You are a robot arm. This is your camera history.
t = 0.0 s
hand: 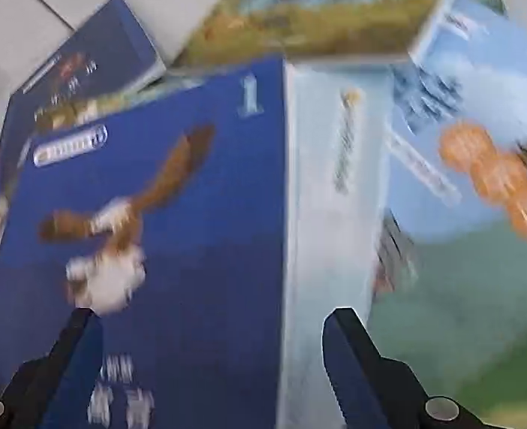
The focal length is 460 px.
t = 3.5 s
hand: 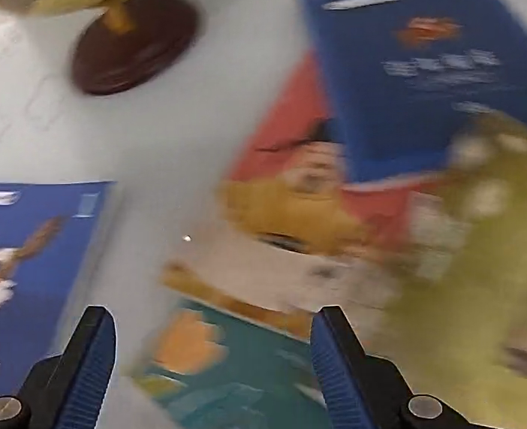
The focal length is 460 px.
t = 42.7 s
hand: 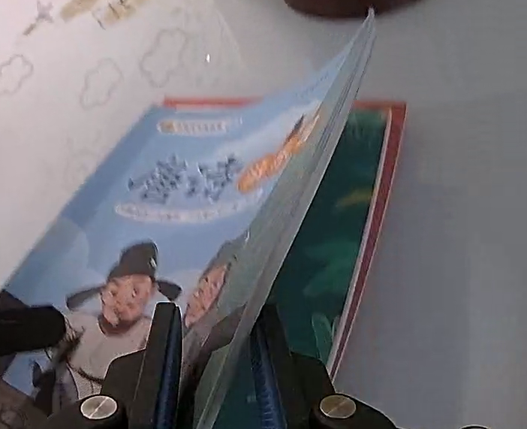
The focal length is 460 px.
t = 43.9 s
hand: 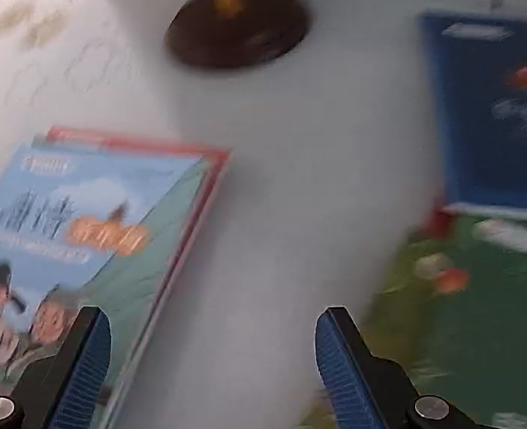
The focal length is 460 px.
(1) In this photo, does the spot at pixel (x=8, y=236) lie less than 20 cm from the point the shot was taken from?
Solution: No.
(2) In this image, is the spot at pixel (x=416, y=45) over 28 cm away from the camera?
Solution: Yes.
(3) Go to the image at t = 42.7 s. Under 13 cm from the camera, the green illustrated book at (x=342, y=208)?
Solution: No.
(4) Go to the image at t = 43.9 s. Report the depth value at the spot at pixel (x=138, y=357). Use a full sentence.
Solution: The depth of the spot at pixel (x=138, y=357) is 23.9 cm.
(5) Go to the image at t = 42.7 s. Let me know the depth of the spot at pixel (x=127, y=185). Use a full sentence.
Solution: From where the picture was taken, the spot at pixel (x=127, y=185) is about 23.4 cm away.
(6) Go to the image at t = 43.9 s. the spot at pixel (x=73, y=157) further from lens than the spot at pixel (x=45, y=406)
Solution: Yes.
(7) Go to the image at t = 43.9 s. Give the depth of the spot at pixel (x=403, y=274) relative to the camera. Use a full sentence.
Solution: The camera sees the spot at pixel (x=403, y=274) at a depth of 23.5 cm.
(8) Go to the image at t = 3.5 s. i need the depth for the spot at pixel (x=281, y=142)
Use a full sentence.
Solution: The spot at pixel (x=281, y=142) appears at a camera distance of 26.9 cm.
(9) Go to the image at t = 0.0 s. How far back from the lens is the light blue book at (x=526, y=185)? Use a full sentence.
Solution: The camera depth at the light blue book at (x=526, y=185) is 15.0 cm.
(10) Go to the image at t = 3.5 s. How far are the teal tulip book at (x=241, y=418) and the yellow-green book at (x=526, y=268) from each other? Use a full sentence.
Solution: The yellow-green book at (x=526, y=268) lies at a distance from the teal tulip book at (x=241, y=418) of about 13.7 cm.
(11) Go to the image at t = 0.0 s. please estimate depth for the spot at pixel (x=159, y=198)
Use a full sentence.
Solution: The estimated depth of the spot at pixel (x=159, y=198) from the camera is 19.3 cm.
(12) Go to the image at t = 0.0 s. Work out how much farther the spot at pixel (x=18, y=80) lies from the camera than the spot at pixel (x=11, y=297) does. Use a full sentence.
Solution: How much farther the spot at pixel (x=18, y=80) is than the spot at pixel (x=11, y=297) from the camera: 26.6 cm.
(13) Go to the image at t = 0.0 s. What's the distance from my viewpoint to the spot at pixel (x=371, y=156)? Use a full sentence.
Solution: The spot at pixel (x=371, y=156) lies at roughly 17.4 cm from the camera.
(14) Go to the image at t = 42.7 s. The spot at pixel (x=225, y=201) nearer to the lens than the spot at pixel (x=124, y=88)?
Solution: Yes.
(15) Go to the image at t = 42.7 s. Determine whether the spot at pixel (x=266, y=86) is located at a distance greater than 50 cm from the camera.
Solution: No.
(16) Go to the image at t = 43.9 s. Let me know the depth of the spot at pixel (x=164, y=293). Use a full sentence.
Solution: The estimated depth of the spot at pixel (x=164, y=293) from the camera is 25.9 cm.
